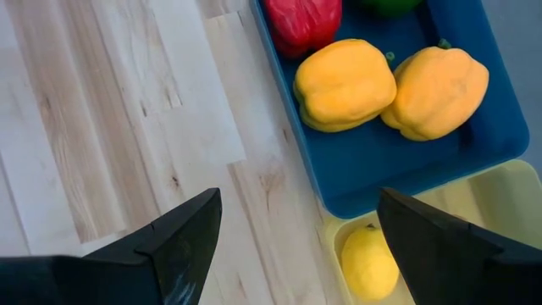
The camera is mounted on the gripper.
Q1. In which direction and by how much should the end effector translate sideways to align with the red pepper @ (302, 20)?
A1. right by 11mm

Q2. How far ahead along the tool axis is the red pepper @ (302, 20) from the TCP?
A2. 153mm

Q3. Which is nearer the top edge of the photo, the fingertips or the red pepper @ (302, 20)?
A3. the red pepper @ (302, 20)

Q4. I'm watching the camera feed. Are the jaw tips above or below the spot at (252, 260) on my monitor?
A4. above

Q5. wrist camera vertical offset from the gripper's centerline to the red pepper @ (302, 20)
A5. up by 81mm

